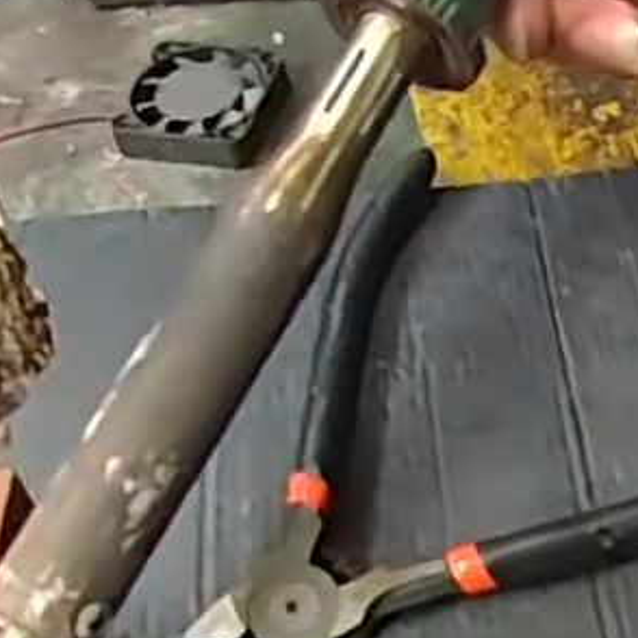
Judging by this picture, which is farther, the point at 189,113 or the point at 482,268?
the point at 189,113

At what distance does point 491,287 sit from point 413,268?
21mm

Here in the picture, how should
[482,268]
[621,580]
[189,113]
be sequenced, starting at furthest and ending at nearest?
[189,113]
[482,268]
[621,580]

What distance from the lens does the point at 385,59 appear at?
236mm

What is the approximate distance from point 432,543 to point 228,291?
3.31 inches

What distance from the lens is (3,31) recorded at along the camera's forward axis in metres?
0.417

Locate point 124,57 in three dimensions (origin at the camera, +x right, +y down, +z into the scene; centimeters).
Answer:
(-5.9, -8.0, 39.9)

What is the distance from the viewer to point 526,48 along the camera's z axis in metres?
0.254

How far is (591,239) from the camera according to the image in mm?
324

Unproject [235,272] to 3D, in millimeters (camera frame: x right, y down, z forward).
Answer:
(-14, -8, 222)

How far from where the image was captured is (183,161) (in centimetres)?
36.7

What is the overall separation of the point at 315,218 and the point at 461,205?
11.9cm

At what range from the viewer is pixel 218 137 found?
1.181 ft

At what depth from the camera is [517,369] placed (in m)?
0.301

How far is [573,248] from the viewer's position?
32.3cm

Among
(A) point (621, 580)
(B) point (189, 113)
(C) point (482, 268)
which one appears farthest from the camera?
(B) point (189, 113)

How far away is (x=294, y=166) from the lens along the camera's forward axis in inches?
9.04

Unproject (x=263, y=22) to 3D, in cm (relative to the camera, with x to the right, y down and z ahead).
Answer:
(-1.8, -9.3, 40.4)

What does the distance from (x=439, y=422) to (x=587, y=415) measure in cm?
3.3

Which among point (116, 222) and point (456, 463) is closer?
point (456, 463)

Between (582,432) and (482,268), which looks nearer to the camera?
(582,432)

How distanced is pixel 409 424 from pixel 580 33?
96mm
